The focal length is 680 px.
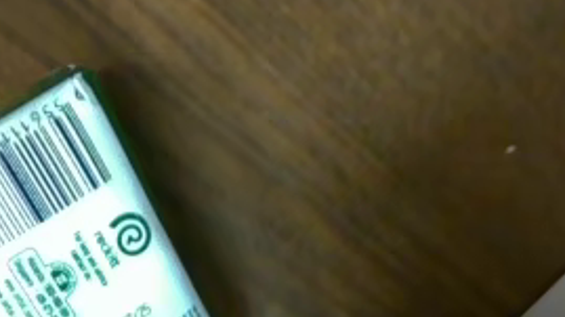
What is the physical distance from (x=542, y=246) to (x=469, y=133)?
0.115 feet

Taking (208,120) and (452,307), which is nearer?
(208,120)

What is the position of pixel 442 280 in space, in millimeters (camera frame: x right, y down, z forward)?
(36, 29, 169)

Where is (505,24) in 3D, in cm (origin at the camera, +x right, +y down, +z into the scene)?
(4.6, -2.8, 16.2)

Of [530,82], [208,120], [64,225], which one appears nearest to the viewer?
[64,225]

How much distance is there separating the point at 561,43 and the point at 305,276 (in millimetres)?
75

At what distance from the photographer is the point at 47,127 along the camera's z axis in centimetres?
10.6

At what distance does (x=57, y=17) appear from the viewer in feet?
0.43

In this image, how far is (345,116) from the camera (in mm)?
155

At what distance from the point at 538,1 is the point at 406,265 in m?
0.06

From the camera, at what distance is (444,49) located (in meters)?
0.16

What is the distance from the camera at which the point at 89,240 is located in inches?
4.28

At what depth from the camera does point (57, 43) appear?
133 millimetres

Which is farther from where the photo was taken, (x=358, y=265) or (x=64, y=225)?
(x=358, y=265)

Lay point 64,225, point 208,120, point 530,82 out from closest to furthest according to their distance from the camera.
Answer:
point 64,225 < point 208,120 < point 530,82

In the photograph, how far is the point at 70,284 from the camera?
0.11 meters

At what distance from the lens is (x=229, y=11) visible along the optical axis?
0.470 ft

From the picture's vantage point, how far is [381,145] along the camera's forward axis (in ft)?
0.52

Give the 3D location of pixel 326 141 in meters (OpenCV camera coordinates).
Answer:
(0.009, -0.003, 0.155)

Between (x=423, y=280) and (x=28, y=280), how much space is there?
97 mm

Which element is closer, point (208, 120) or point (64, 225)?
point (64, 225)

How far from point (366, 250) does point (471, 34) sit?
51 millimetres
